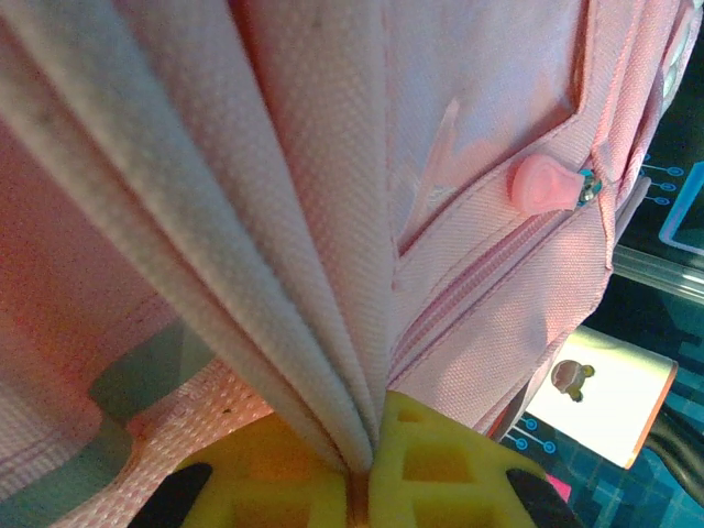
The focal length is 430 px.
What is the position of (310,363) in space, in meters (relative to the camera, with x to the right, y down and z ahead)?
(-0.006, 0.014, 0.060)

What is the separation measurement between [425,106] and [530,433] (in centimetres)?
75.8

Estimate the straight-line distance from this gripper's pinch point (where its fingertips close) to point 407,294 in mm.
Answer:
43

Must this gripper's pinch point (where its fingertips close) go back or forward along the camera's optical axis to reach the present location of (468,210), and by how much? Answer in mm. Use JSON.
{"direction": "forward", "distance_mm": 42}

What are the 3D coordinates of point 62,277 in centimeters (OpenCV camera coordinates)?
(-4.3, 0.2, 6.2)

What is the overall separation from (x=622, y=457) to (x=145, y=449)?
529 mm

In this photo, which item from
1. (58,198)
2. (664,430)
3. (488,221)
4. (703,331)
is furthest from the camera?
(703,331)

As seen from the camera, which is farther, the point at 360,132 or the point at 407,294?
the point at 407,294

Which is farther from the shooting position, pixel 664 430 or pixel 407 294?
pixel 664 430

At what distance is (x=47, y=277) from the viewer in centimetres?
6.1

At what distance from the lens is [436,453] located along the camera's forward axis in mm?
70

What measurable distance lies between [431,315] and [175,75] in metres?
0.11

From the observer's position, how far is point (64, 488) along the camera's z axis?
64 millimetres

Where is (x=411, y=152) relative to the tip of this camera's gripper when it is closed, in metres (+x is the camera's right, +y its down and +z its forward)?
(0.014, -0.062, 0.015)

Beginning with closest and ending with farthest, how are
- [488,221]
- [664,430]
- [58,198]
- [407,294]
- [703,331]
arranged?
1. [58,198]
2. [407,294]
3. [488,221]
4. [664,430]
5. [703,331]

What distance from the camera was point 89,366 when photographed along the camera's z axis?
0.231 feet

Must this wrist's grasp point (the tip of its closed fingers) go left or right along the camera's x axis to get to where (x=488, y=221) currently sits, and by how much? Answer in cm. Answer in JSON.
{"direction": "right", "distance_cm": 4.5}

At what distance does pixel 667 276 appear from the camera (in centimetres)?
70.9

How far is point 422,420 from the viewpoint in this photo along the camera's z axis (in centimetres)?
7.7

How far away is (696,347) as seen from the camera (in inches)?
26.67

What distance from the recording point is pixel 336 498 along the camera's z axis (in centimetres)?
5.6

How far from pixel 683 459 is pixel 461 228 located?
1.777 ft

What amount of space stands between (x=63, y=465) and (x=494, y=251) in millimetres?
136

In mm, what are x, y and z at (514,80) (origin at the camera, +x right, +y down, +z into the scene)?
(51, -58, 134)

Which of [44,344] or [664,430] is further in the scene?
[664,430]

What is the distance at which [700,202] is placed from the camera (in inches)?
21.46

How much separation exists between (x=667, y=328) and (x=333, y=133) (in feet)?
2.75
